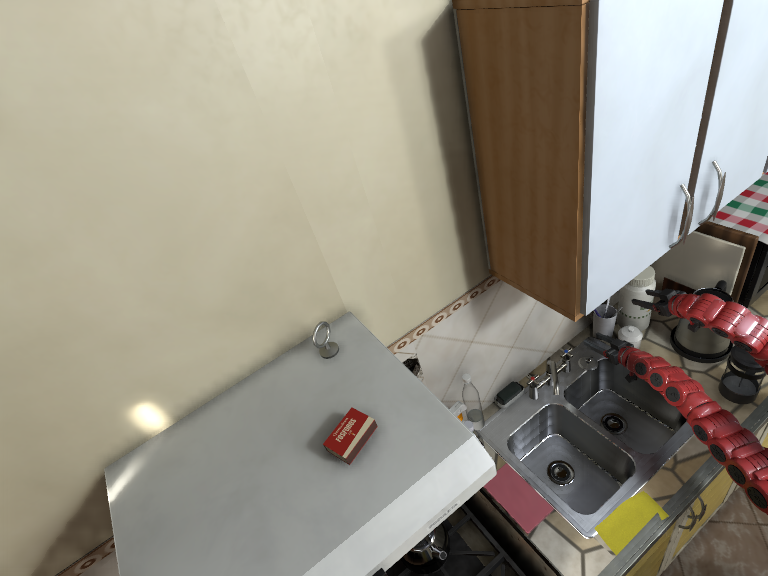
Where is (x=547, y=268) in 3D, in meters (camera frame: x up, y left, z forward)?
(0.047, -0.390, 1.071)

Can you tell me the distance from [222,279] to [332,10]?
521 mm

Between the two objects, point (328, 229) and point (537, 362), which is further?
point (537, 362)

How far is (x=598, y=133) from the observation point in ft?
2.596

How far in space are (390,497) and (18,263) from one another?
679mm

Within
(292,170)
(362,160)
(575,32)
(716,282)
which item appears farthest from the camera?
(716,282)

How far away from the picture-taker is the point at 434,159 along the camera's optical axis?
1.024 meters

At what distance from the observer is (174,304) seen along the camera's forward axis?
0.840 metres

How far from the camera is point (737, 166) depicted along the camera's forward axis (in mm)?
1165

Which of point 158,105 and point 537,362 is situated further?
point 537,362

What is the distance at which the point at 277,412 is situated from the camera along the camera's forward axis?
903 mm

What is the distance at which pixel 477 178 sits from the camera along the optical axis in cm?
111.1

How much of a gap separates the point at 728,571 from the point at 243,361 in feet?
7.043

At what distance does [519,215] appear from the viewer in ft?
3.453

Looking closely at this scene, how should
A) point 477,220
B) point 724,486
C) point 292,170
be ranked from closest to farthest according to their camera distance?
point 292,170
point 477,220
point 724,486

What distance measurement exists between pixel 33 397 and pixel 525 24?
106.2 cm

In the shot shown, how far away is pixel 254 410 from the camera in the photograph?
3.019 feet

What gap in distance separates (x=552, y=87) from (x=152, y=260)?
2.509 feet

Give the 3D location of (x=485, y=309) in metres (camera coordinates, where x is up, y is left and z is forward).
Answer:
(-0.066, -0.312, 1.376)

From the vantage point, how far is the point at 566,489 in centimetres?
152.2

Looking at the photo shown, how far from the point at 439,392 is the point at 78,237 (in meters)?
1.065

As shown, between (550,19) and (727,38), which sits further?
(727,38)

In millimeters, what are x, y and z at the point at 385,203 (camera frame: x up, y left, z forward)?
(189, -3, 1003)
